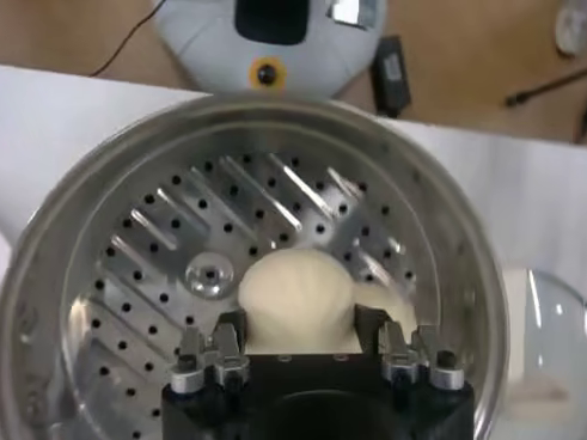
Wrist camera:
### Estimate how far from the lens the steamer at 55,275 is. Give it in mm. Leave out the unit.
245

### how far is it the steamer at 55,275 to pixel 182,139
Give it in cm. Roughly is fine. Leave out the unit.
12

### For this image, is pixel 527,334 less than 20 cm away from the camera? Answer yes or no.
no

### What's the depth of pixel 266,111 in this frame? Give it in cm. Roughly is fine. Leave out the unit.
23

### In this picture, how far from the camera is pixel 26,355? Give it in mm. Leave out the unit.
224

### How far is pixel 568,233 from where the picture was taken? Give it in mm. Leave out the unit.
489

